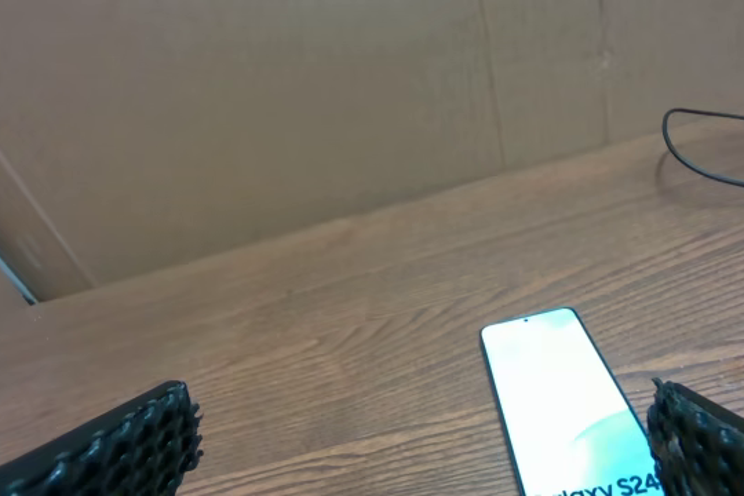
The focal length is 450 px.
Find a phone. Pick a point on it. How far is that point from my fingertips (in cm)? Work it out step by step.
Where the fingertips would meet: pixel (405, 407), depth: about 9.5 cm
Phone: pixel (572, 427), depth: about 25.9 cm
Forward = object depth - fingertip depth = 25.9 - 9.5 = 16.4 cm
Right of the fingertips: about 9.5 cm
Down from the fingertips: about 7.0 cm
Total distance = sqrt(forward^2 + right^2 + down^2) = sqrt(16.4^2 + 9.5^2 + 7.0^2) = 20.2 cm
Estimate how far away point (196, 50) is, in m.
0.538
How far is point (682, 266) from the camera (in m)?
0.366
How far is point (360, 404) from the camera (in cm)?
32.6
